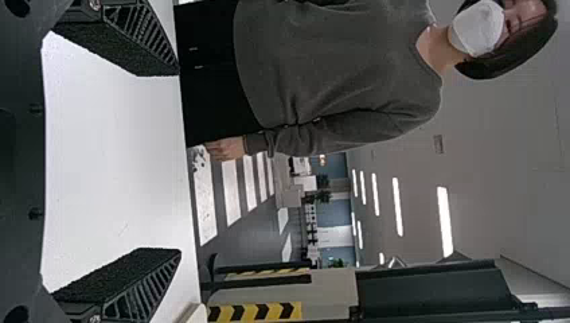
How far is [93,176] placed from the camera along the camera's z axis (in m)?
0.359

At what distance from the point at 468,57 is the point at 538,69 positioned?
192.7 centimetres

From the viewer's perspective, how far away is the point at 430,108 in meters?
0.818

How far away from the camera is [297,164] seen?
968.1cm

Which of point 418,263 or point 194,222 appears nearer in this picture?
point 194,222

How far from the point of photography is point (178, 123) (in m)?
0.604

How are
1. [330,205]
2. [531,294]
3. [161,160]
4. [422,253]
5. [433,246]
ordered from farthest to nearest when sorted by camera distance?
[330,205]
[422,253]
[433,246]
[531,294]
[161,160]

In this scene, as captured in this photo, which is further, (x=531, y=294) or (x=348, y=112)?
(x=531, y=294)

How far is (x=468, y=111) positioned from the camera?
3142 mm

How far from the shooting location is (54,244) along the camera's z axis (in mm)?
298

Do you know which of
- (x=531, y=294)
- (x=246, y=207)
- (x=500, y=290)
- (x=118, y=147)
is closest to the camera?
(x=118, y=147)

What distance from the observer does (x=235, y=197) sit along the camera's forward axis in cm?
354.5

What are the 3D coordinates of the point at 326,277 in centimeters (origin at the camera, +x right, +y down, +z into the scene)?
(33.5, 108.4, 268.2)

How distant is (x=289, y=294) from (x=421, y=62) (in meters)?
2.143

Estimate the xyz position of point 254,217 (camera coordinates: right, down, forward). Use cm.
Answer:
(-52.5, 86.2, 441.1)

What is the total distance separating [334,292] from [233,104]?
6.675ft

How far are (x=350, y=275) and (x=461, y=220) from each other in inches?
69.65

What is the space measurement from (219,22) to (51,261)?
715mm

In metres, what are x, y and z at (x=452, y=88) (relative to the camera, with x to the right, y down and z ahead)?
(1.940, -0.859, 3.459)

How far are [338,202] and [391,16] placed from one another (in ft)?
41.103

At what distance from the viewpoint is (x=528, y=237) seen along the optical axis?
7.829 ft

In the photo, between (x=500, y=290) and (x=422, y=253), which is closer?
(x=500, y=290)

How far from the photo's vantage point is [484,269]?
144.5cm
